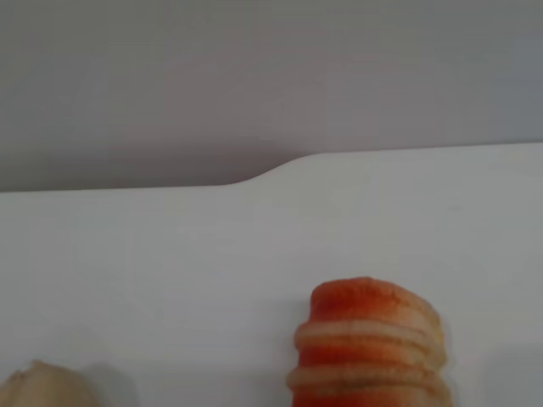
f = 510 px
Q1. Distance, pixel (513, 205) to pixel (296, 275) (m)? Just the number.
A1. 0.117

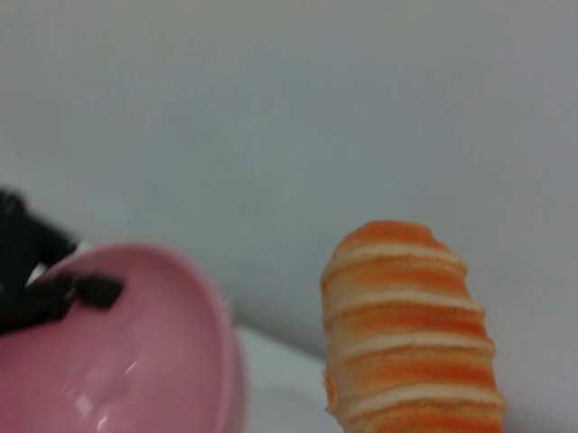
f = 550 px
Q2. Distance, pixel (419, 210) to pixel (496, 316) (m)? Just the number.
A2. 0.086

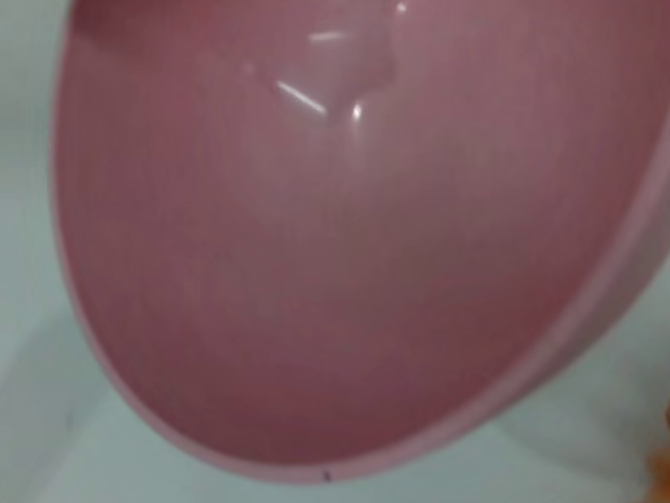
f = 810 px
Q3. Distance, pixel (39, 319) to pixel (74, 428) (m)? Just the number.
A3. 0.068

